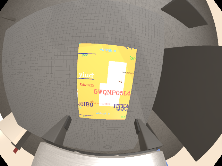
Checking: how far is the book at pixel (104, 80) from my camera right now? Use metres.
0.199
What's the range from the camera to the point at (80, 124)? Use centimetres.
24.3
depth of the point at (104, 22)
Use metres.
0.171
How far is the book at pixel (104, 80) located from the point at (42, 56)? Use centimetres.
20.4
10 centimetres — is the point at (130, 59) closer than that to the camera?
no
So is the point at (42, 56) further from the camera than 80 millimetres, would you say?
yes
